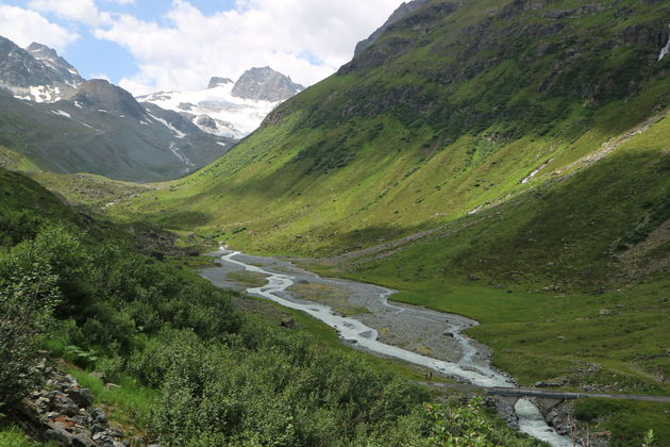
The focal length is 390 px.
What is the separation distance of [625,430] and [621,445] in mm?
1969

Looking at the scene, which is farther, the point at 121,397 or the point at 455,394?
the point at 455,394

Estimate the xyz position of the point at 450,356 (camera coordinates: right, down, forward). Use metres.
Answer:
(21.53, 24.70, 72.31)

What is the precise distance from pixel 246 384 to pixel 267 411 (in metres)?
2.78

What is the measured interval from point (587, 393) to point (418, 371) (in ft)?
74.6

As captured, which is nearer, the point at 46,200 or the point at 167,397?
the point at 167,397

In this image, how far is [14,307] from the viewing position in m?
10.8

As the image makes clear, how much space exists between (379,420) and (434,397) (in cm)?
2396

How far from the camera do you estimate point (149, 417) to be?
14219mm

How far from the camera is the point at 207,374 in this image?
17.9 metres

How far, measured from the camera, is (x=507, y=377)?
204ft

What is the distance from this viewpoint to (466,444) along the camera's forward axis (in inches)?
397

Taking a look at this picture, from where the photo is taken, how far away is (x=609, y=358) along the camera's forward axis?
2475 inches

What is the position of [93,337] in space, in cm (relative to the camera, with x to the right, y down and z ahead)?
(-1269, 600, 2033)

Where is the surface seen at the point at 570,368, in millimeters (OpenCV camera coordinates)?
(36064, 22225, 59344)

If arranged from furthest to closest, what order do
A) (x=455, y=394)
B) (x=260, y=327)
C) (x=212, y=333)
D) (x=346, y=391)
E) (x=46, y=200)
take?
(x=46, y=200)
(x=455, y=394)
(x=260, y=327)
(x=212, y=333)
(x=346, y=391)

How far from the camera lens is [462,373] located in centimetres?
6369

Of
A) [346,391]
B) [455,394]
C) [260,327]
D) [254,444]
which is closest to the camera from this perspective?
[254,444]

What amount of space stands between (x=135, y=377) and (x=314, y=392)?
10.9 metres

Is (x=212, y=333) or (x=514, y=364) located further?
(x=514, y=364)

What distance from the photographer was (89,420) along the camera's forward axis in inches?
491

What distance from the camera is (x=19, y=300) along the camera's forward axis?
40.5ft

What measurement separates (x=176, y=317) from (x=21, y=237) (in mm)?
16268
